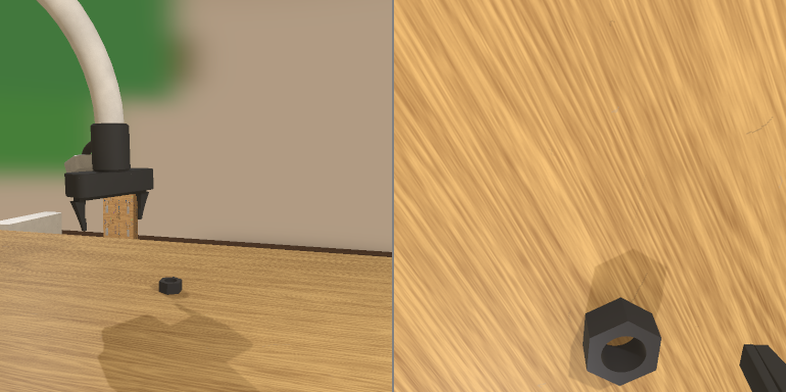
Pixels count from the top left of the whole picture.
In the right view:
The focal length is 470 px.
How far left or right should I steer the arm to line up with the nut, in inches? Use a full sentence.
Measured left/right from the fingertips, the nut sits 1.8 inches to the right.
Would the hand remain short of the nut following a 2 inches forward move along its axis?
yes
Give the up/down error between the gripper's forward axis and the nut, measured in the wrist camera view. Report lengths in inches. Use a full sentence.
The gripper's vertical error to the nut, expressed in its own frame, is 3.6 inches down.
